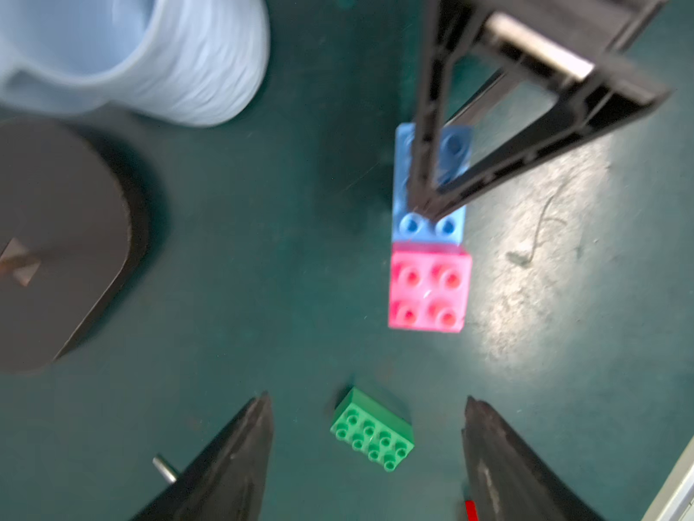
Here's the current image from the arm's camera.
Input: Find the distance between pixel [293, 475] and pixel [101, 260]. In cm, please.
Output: Roughly 24.0 centimetres.
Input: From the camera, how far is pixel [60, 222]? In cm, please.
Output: Roughly 22.3 centimetres.
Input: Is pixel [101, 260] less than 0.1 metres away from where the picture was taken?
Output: No.
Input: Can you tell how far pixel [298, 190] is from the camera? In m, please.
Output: Roughly 0.209 metres.
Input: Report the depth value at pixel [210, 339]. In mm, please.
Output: Roughly 256 millimetres.
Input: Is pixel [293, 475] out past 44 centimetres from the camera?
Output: No.
